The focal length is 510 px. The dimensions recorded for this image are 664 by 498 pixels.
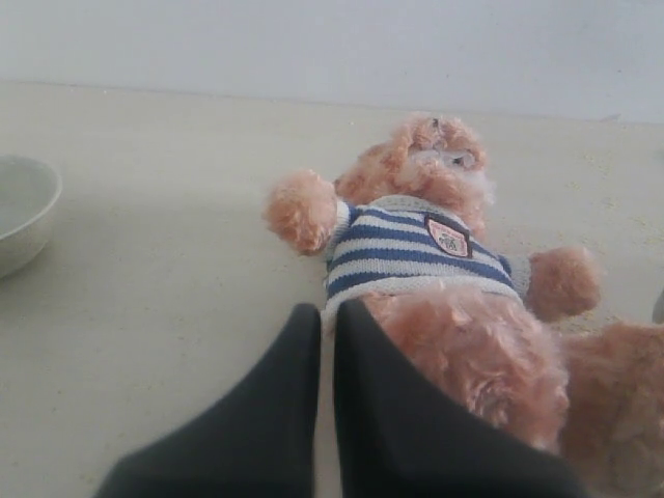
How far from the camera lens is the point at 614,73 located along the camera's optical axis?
0.703 meters

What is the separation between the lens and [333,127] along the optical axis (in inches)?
26.87

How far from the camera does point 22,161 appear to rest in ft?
1.440

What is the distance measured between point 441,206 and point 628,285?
0.688ft

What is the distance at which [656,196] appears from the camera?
0.576 m

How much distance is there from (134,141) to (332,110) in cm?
27.2

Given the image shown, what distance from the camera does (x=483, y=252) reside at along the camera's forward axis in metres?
0.341

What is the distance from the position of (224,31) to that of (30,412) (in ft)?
1.767

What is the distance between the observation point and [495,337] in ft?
0.691

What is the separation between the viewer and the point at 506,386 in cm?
19.9

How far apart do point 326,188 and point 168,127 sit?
0.402m

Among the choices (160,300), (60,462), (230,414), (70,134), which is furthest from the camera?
(70,134)

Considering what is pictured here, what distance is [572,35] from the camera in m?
0.676

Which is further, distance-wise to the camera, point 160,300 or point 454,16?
point 454,16

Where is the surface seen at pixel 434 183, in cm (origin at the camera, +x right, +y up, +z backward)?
(7.2, 3.0, -35.2)

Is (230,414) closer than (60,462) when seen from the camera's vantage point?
Yes

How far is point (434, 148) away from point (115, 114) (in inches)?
17.93

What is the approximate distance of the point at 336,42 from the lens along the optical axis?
69.5cm

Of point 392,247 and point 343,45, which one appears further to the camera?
point 343,45

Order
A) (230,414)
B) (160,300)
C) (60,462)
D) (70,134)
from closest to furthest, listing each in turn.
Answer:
(230,414), (60,462), (160,300), (70,134)

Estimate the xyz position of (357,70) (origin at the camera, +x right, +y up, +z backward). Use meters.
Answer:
(0.038, 0.219, -0.717)

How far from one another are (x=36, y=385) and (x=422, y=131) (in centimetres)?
31.9

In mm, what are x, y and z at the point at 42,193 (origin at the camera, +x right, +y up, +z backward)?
(-242, 27, -434)
